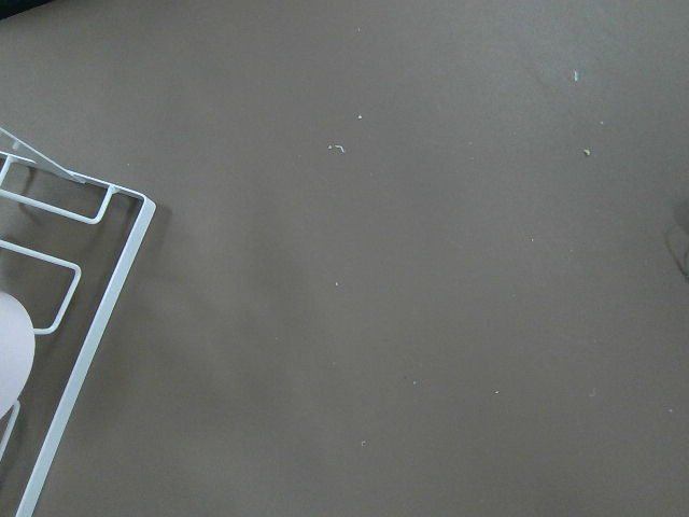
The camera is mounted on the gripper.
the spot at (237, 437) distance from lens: 29.8cm
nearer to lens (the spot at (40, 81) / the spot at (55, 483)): The spot at (55, 483)
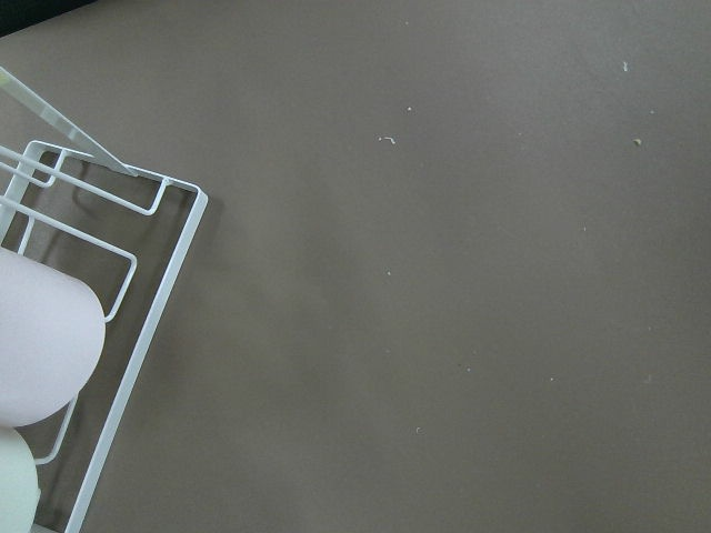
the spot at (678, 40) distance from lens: 34.8cm
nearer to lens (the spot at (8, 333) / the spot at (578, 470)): The spot at (8, 333)
